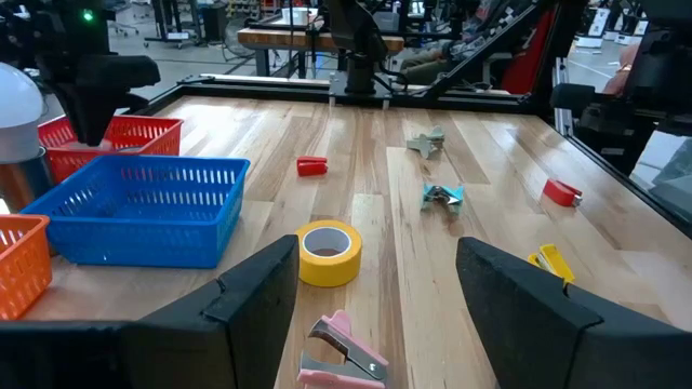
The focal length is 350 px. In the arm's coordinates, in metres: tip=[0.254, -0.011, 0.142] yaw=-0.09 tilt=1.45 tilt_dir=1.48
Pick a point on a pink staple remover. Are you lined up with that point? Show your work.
Pink staple remover: at (361, 373)
Where the gripper would land if lowered vertically: below the picture
Gap right in the picture ≈ 0.005 m
Gap up in the picture ≈ 0.057 m
Picture right, in the arm's axes = (cos(yaw), sin(yaw)) = (cos(-0.09), sin(-0.09)) = (0.996, -0.090)
Picture up, in the arm's axes = (-sin(yaw), cos(yaw)) = (0.090, 0.996)
Move = gap right × picture right + gap up × picture up = 0.005 × (0.996, -0.090) + 0.057 × (0.090, 0.996) = (0.010, 0.056) m
New position = tip + move = (0.254, -0.011) + (0.010, 0.056) = (0.264, 0.045) m
Length of the move = √(0.010² + 0.056²) = 0.057 m
Lined up (within 0.02 m)? 0.057 ≥ 0.02, so no
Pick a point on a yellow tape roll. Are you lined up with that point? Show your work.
Yellow tape roll: at (330, 239)
Where the gripper would land if lowered vertically: below the picture
Gap right in the picture ≈ -0.022 m
Gap up in the picture ≈ 0.179 m
Picture right, in the arm's axes = (cos(yaw), sin(yaw)) = (cos(-0.09), sin(-0.09)) = (0.996, -0.090)
Picture up, in the arm's axes = (-sin(yaw), cos(yaw)) = (0.090, 0.996)
Move = gap right × picture right + gap up × picture up = -0.022 × (0.996, -0.090) + 0.179 × (0.090, 0.996) = (-0.006, 0.180) m
New position = tip + move = (0.254, -0.011) + (-0.006, 0.180) = (0.248, 0.169) m
Length of the move = √((-0.006)² + 0.180²) = 0.180 m
Lined up (within 0.02 m)? 0.180 ≥ 0.02, so no
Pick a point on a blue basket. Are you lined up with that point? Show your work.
Blue basket: at (143, 211)
Where the gripper would land if lowered vertically: below the picture
Gap right in the picture ≈ -0.224 m
Gap up in the picture ≈ 0.233 m
Picture right, in the arm's axes = (cos(yaw), sin(yaw)) = (cos(-0.09), sin(-0.09)) = (0.996, -0.090)
Picture up, in the arm's axes = (-sin(yaw), cos(yaw)) = (0.090, 0.996)
Move = gap right × picture right + gap up × picture up = -0.224 × (0.996, -0.090) + 0.233 × (0.090, 0.996) = (-0.202, 0.252) m
New position = tip + move = (0.254, -0.011) + (-0.202, 0.252) = (0.052, 0.241) m
Length of the move = √((-0.202)² + 0.252²) = 0.323 m
Lined up (within 0.02 m)? 0.323 ≥ 0.02, so no
